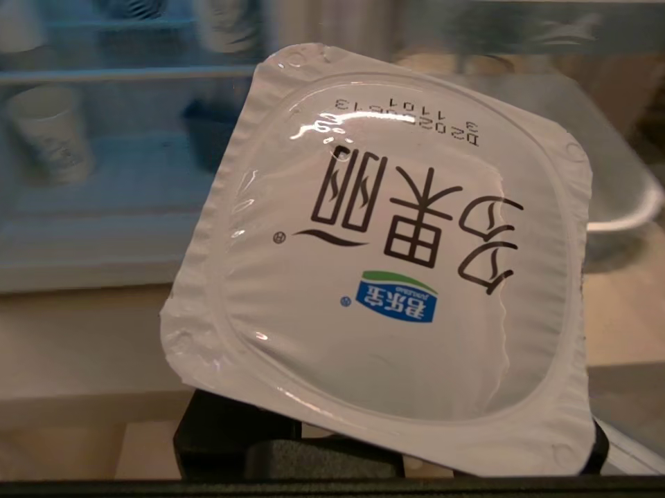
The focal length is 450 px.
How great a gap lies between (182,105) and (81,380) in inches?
12.69

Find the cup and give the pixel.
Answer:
(385, 270)

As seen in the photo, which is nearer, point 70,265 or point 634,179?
point 70,265

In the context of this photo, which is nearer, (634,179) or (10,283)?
(10,283)

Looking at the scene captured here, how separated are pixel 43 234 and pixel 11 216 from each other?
46mm

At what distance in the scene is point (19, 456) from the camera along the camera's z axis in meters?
0.538

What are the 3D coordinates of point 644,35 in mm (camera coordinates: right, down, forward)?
(301, -206, 435)

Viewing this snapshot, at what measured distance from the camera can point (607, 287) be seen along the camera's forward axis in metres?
0.506

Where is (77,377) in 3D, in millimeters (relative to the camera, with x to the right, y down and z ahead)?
(-242, 122, 417)

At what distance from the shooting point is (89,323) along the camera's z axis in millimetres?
456

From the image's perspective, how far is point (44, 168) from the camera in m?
0.503

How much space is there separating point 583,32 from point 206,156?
40.4 centimetres

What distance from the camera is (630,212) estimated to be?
0.547 meters

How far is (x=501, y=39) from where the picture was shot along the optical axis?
0.424 metres

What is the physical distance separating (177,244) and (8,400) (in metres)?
0.208

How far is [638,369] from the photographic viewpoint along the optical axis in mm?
444

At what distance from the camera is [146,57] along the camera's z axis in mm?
476
